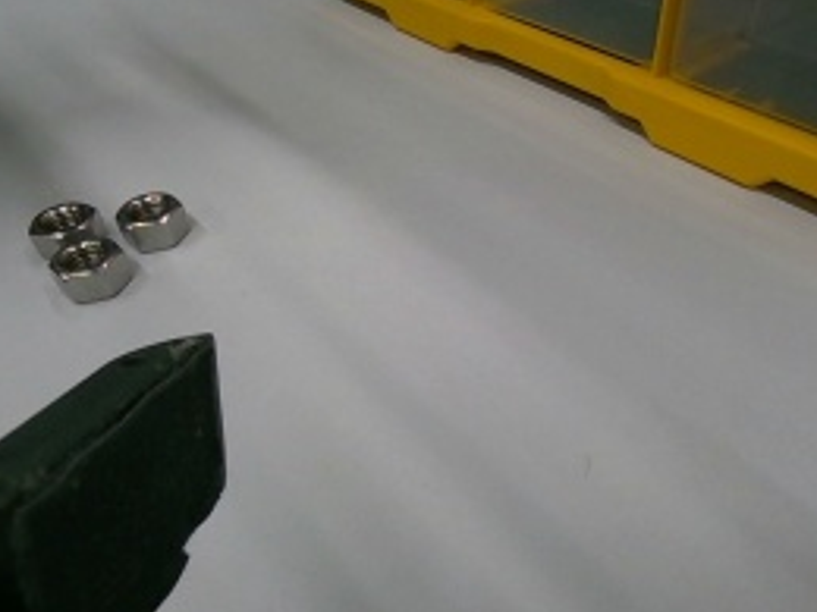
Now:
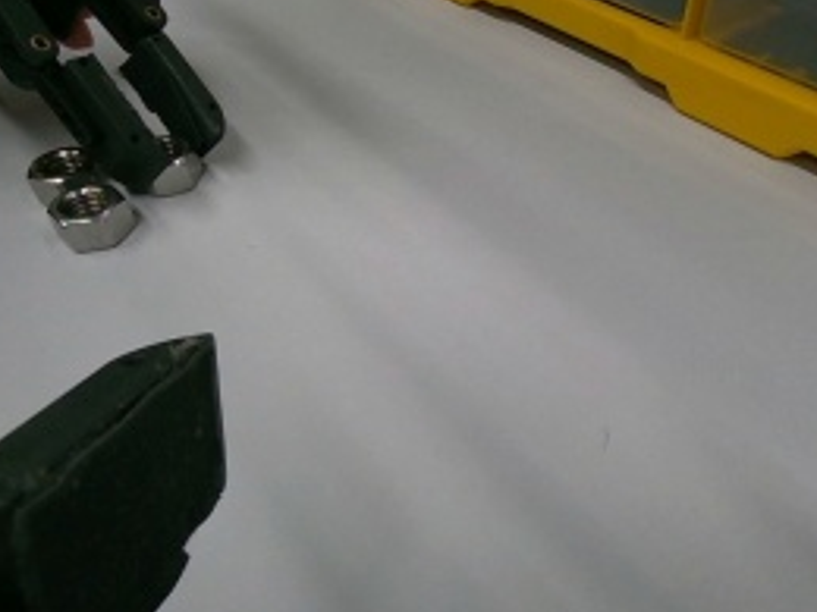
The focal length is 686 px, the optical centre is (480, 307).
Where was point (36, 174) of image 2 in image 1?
[37, 230]
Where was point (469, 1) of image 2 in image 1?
[451, 46]
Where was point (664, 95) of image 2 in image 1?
[639, 130]
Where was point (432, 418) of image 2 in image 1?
[421, 453]
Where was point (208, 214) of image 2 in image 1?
[202, 264]
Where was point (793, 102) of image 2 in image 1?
[760, 133]
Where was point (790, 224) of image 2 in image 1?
[762, 250]
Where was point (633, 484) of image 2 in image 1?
[615, 510]
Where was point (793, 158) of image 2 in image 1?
[765, 187]
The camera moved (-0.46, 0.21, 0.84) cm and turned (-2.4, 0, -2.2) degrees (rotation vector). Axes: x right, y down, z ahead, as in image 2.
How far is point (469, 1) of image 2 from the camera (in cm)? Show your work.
In image 1: (451, 46)
Lens distortion: small
Corrected for the turn = (451, 46) rotated by (2.4, 0, 2.2) degrees = (461, 12)
Parallax in y = 12 - 1 = 11 px
Pixels from centre = 12 - 307 = -295 px
Depth = (focal length · move down - pixels from centre · move ahead) / parallax = (686 · 0.21 - (-295) · 0.84) / 11 = (144.06 - (-247.8)) / 11 = 391.86 / 11 = 35.6 cm
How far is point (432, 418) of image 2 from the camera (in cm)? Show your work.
In image 1: (421, 453)
Lens distortion: small
Corrected for the turn = (421, 453) rotated by (2.4, 0, 2.2) degrees = (416, 421)
Parallax in x = 416 - 432 = -16 px
Pixels from centre = 416 - 480 = -64 px
Depth = (focal length · move right - pixels from centre · move ahead) / parallax = (686 · (-0.46) - (-64) · 0.84) / (-16) = (-315.56 - (-53.76)) / (-16) = -261.8 / (-16) = 16.4 cm
